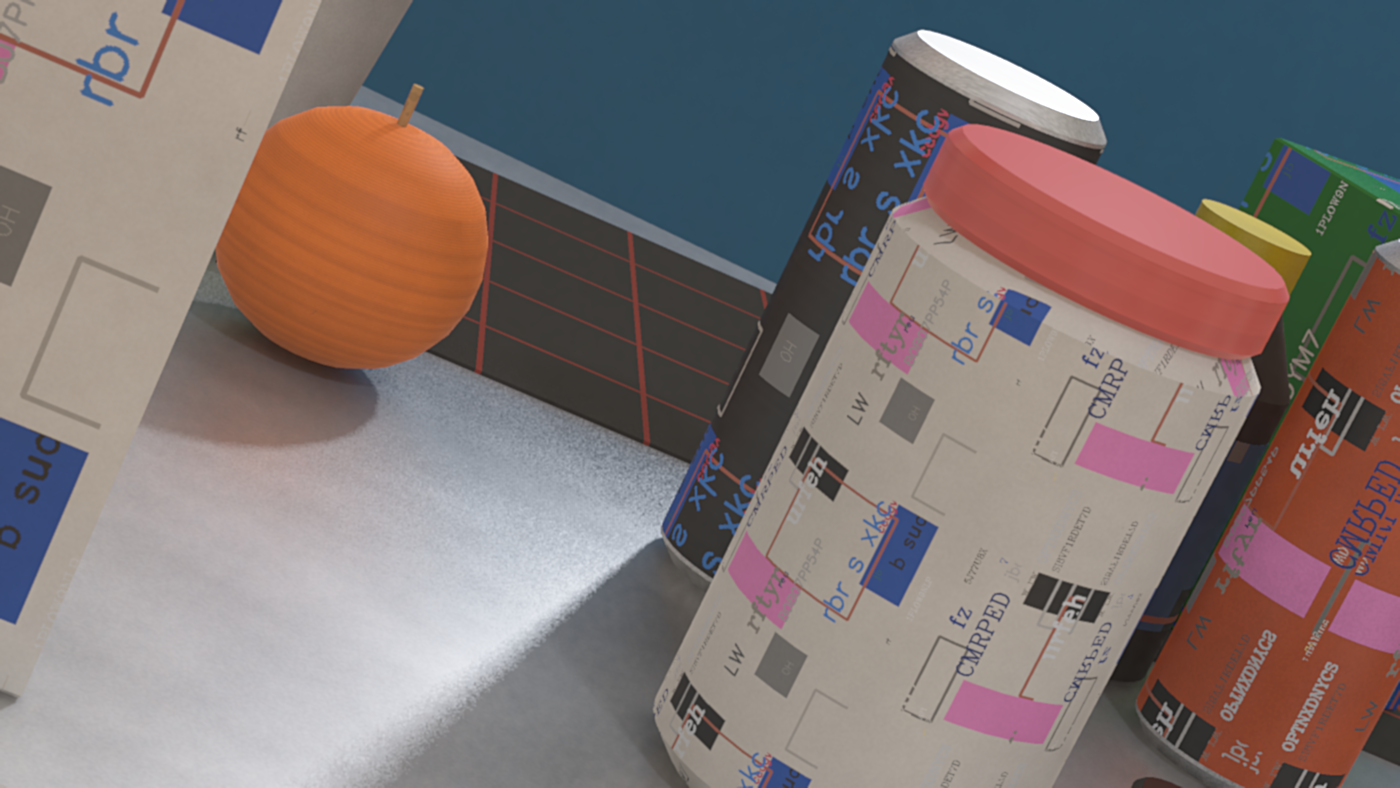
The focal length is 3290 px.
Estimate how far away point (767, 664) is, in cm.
61.9
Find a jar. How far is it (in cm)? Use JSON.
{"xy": [974, 484], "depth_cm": 59.9}
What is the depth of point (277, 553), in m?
0.655
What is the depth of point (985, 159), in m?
0.604
